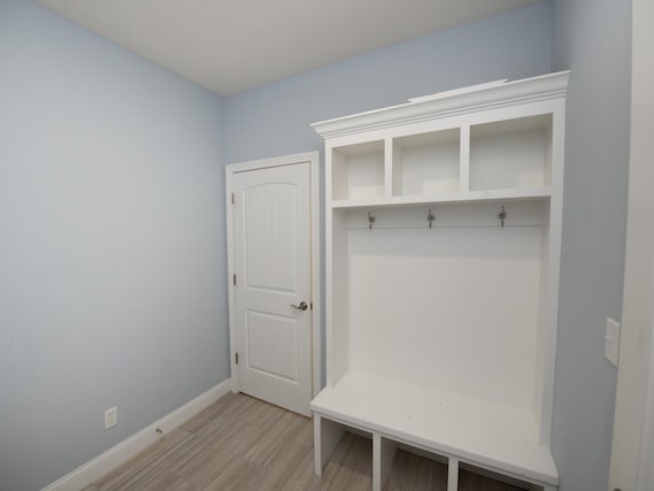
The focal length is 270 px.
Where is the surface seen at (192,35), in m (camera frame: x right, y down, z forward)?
(-0.85, -1.32, 1.67)

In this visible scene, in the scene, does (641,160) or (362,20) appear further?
(362,20)

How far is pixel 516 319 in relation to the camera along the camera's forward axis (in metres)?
1.53

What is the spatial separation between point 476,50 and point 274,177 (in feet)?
5.19

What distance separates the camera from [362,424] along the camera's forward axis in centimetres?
146

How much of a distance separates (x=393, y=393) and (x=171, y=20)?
2595 mm

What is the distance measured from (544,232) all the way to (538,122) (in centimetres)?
55

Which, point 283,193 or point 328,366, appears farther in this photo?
point 283,193

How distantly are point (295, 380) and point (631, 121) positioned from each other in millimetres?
2359

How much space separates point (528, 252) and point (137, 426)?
2.75 m

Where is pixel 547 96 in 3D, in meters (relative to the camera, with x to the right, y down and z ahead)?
(0.98, -0.66, 1.22)

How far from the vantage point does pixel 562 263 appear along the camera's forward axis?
3.95 ft

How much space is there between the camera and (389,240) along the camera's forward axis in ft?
5.99

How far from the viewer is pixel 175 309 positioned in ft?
6.90

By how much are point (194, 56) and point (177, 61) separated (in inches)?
6.1

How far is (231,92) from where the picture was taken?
2386 mm

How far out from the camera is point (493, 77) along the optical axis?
5.21 feet

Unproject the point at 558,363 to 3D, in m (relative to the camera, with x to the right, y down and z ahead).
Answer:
(1.03, 0.53, 1.23)

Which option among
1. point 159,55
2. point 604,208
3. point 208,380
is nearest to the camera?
point 604,208

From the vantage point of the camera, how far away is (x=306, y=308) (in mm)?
2162

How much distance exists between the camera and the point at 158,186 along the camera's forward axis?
1.97 m

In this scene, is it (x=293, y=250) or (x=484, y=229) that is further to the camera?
(x=293, y=250)

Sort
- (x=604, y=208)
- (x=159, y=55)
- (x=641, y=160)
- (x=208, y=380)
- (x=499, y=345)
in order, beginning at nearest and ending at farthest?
(x=641, y=160), (x=604, y=208), (x=499, y=345), (x=159, y=55), (x=208, y=380)
